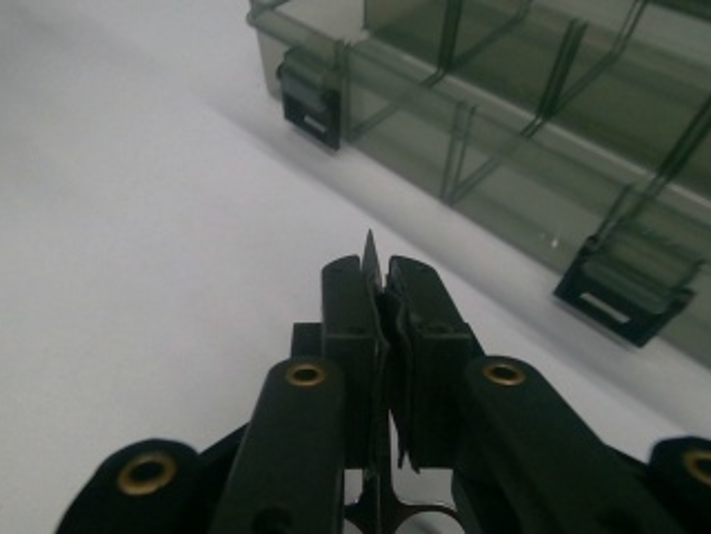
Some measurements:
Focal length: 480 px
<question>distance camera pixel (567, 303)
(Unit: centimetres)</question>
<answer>roughly 14.0 centimetres</answer>
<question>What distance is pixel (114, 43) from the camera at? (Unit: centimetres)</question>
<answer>roughly 23.1 centimetres</answer>
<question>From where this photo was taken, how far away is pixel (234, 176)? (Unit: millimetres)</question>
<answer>roughly 177 millimetres</answer>
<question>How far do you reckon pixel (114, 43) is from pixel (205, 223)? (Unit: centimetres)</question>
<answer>roughly 13.5 centimetres</answer>
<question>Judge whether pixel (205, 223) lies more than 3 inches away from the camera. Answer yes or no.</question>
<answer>yes</answer>
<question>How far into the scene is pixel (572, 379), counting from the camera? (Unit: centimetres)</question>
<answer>roughly 13.3 centimetres</answer>
